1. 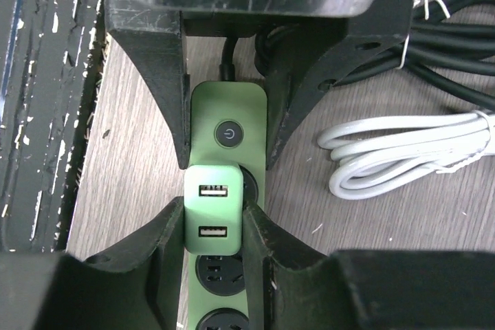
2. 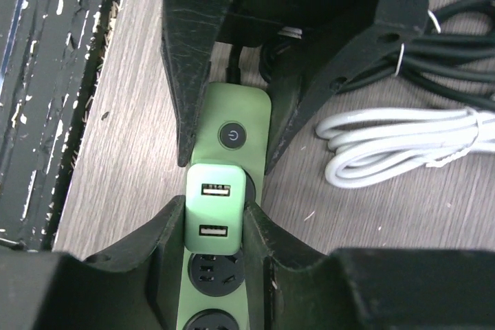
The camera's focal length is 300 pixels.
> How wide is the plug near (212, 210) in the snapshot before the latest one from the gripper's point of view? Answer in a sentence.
The physical width of the plug near (212, 210) in the snapshot before the latest one comes out to 2.4 centimetres.
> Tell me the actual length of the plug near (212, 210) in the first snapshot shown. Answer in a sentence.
Physically, the plug near (212, 210) in the first snapshot shown is about 3.9 centimetres in length.
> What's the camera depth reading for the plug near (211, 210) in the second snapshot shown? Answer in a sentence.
The camera depth at the plug near (211, 210) in the second snapshot shown is 12.9 centimetres.
